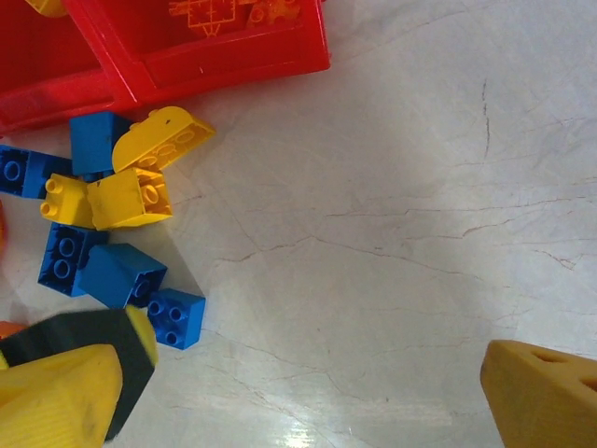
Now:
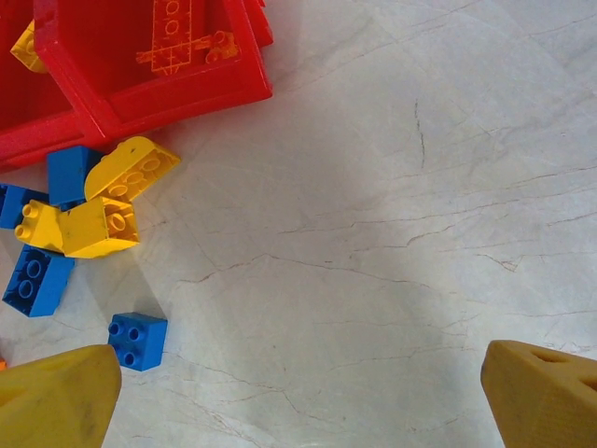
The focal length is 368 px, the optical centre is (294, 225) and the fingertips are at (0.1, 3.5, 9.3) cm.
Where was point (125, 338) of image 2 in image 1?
[166, 318]
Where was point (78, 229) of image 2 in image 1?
[110, 202]
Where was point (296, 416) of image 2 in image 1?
[338, 396]
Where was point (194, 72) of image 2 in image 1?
[244, 35]
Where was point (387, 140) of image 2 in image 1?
[450, 123]
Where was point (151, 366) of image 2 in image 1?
[191, 343]
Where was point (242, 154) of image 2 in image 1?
[287, 128]
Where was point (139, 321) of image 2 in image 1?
[180, 301]
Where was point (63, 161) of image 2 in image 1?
[89, 126]
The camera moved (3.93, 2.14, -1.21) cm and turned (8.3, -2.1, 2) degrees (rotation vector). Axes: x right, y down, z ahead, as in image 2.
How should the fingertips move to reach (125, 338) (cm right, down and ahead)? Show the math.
Same point in image 1: (166, 318)
Lens distortion: small
With the camera's turn undone = (166, 318) rotated by (-8.3, 2.1, -2) degrees = (179, 380)
Parallax in x = 179 - 125 = 54 px
Pixels from centre = 179 - 294 = -115 px
Depth = (focal length * move right - pixels from centre * move ahead) / parallax = (368 * 3.93 - (-115) * (-1.21)) / 54 = (1446.24 - 139.15) / 54 = 1307.09 / 54 = 24.2 cm
Right of the camera = (x - centre x) * depth / focal length = (125 - 294) * 24.2 / 368 = -11.1 cm
Down from the camera = (y - centre y) * depth / focal length = (338 - 225) * 24.2 / 368 = 7.4 cm
From the fingertips = (right, down, depth) - fingertips = (-11.1, 7.4, 24.2) - (0.1, 3.5, 9.3) = (-11.2, 3.9, 14.9) cm
Between the fingers? no
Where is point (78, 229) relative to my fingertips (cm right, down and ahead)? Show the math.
Same point in image 1: (110, 202)
Lens distortion: small
With the camera's turn undone = (110, 202) rotated by (-8.3, 2.1, -2) degrees = (126, 261)
Parallax in x = 126 - 78 = 48 px
Pixels from centre = 126 - 294 = -168 px
Depth = (focal length * move right - pixels from centre * move ahead) / parallax = (368 * 3.93 - (-168) * (-1.21)) / 48 = (1446.24 - 203.28) / 48 = 1242.96 / 48 = 25.9 cm
Right of the camera = (x - centre x) * depth / focal length = (78 - 294) * 25.9 / 368 = -15.2 cm
Down from the camera = (y - centre y) * depth / focal length = (229 - 225) * 25.9 / 368 = 0.3 cm
From the fingertips = (right, down, depth) - fingertips = (-15.2, 0.3, 25.9) - (0.1, 3.5, 9.3) = (-15.3, -3.2, 16.6) cm
Between the fingers? no
